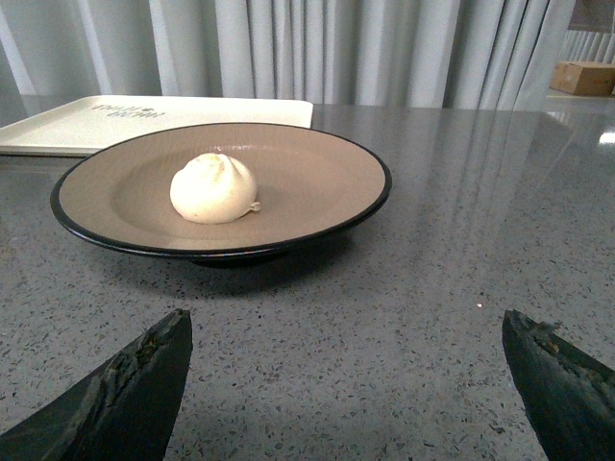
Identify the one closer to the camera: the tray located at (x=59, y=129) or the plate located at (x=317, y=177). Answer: The plate.
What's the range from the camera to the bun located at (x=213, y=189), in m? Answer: 0.235 m.
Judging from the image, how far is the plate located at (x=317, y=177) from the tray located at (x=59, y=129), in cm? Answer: 42.2 cm.
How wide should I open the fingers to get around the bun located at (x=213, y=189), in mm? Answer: 55 mm.
